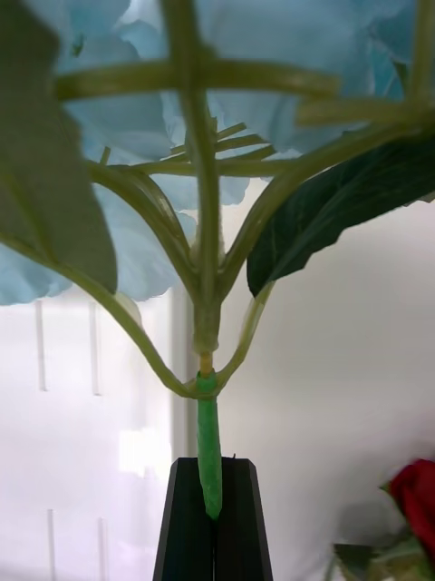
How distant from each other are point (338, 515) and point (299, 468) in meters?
0.044

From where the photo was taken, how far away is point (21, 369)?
0.289m

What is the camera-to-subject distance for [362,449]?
25.3cm

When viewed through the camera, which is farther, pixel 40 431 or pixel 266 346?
pixel 40 431

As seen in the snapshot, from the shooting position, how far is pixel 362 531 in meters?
0.259

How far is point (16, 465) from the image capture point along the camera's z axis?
0.982 feet

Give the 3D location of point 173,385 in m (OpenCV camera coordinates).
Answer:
(-0.031, 0.071, 0.266)

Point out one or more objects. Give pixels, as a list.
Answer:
- hydrangea (272, 81)

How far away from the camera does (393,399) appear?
246 mm

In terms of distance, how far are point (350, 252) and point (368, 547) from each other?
0.216m

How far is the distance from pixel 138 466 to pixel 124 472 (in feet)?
0.044

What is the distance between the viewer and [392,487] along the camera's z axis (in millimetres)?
251

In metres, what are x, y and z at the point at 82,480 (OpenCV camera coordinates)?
(-0.109, 0.156, 0.289)

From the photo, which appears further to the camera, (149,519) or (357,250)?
(149,519)

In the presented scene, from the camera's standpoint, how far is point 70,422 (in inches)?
11.28

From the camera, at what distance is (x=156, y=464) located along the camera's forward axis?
0.276 m

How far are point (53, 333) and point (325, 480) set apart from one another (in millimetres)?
236
